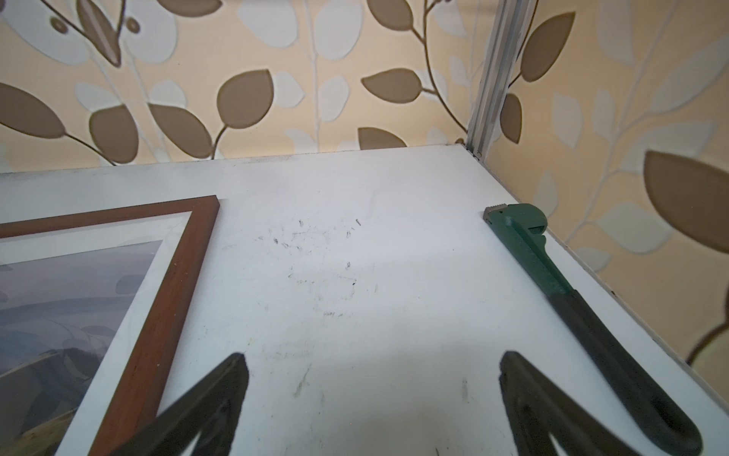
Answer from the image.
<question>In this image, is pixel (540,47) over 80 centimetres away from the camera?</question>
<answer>no</answer>
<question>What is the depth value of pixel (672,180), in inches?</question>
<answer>Somewhere near 9.7 inches.</answer>
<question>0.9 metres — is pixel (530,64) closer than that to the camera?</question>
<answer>yes</answer>
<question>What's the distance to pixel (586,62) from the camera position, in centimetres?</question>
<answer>It's about 31.6 centimetres away.</answer>
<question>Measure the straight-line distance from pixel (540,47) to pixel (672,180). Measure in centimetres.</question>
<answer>About 25.0 centimetres, straight-line.</answer>
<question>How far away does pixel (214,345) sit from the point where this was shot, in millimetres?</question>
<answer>201 millimetres from the camera.</answer>
